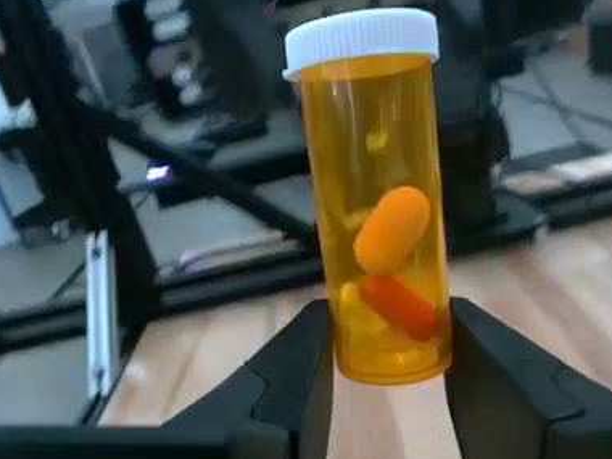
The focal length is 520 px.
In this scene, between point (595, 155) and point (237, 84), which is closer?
point (237, 84)

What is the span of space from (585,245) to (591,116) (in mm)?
3545

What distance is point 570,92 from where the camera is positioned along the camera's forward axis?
4157mm

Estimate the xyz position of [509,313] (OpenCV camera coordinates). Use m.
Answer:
(0.167, 0.068, 0.415)

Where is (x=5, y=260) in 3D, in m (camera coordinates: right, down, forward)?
(-2.078, 0.213, 3.704)

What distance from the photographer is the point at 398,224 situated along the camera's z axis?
0.088 meters

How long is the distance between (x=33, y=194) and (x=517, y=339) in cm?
421.2

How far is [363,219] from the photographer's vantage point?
90 mm

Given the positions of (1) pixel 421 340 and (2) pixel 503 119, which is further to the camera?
(2) pixel 503 119

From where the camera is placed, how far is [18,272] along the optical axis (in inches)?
133.65

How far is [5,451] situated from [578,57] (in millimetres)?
6027

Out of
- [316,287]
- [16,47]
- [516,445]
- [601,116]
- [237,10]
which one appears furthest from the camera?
[601,116]

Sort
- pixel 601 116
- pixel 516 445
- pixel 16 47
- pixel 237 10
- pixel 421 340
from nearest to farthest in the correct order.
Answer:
pixel 516 445, pixel 421 340, pixel 237 10, pixel 16 47, pixel 601 116

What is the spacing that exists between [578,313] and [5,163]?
407.2cm

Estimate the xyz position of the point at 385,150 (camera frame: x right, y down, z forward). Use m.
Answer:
(0.014, -0.013, 0.087)

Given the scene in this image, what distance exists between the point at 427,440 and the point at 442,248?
0.263 meters

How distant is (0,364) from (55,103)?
292mm

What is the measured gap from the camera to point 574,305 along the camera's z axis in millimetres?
402

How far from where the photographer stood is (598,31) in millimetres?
4275

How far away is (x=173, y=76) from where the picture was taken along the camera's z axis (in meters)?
0.224

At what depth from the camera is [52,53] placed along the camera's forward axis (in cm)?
45.9

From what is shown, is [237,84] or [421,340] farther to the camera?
[237,84]

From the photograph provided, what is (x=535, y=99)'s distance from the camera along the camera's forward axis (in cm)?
421.2
